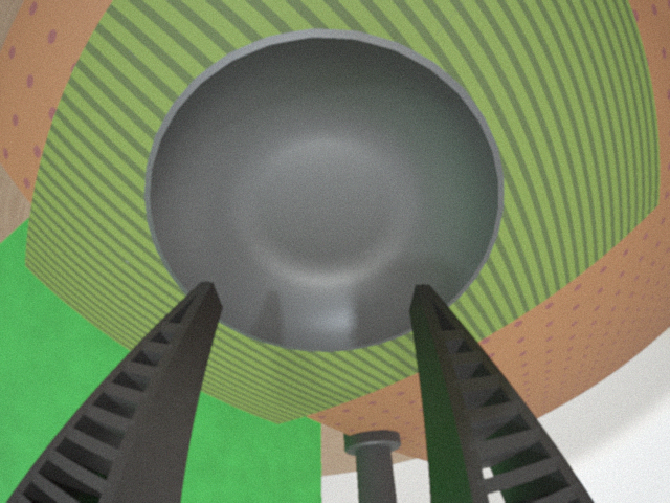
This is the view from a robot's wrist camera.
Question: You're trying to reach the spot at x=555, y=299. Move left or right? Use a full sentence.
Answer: The lateral correction needed for the spot at x=555, y=299 is to the right.

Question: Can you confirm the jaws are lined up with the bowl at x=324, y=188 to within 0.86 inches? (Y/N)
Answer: Y

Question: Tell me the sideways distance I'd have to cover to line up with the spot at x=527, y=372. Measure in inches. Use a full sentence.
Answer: The lateral move that lines the hand up with the spot at x=527, y=372 is 10.1 inches to the right.

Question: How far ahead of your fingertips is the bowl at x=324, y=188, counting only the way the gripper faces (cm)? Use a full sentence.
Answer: Along the gripper's pointing direction, the bowl at x=324, y=188 lies ahead of the fingertips by 6.4 centimetres.

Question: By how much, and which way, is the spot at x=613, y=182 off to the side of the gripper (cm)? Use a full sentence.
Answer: To line the gripper up with the spot at x=613, y=182, it needs to move 21.7 centimetres to the right.

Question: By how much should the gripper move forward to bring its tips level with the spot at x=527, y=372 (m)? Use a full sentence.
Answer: The forward offset of the spot at x=527, y=372 from the gripper's fingertips along the tool axis is 0.075 metres.

